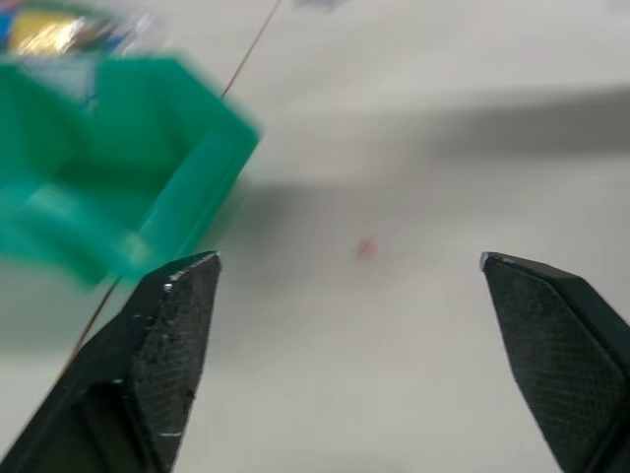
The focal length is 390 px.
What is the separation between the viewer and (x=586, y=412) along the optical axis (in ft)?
0.208

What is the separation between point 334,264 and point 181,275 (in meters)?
0.137

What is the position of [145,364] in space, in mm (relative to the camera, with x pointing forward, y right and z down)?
(60, -27, 20)

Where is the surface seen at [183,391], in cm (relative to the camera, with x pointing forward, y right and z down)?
(7.4, -2.5, 3.0)

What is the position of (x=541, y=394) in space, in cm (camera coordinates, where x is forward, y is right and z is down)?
(7.6, 4.5, 3.1)

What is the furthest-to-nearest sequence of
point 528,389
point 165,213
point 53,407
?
point 165,213 > point 528,389 > point 53,407

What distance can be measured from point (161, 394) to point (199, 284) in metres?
0.026

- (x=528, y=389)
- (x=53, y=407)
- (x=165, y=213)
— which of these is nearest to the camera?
(x=53, y=407)

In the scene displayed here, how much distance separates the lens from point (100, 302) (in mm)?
204

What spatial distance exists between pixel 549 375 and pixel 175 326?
7.1 cm

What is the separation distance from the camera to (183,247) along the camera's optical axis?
0.188 metres

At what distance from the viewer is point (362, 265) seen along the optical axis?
0.674 ft

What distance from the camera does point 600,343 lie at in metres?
0.061

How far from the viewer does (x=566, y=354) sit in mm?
68

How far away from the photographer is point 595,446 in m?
0.062

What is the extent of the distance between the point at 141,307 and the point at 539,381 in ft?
0.255

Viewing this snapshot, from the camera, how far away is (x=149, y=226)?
0.174 meters

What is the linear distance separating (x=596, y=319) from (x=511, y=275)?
2.4 centimetres

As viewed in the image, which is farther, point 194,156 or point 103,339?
point 194,156

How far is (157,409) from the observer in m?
0.064

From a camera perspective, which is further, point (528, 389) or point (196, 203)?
point (196, 203)

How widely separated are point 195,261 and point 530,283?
0.072m

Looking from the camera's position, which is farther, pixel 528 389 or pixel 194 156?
pixel 194 156
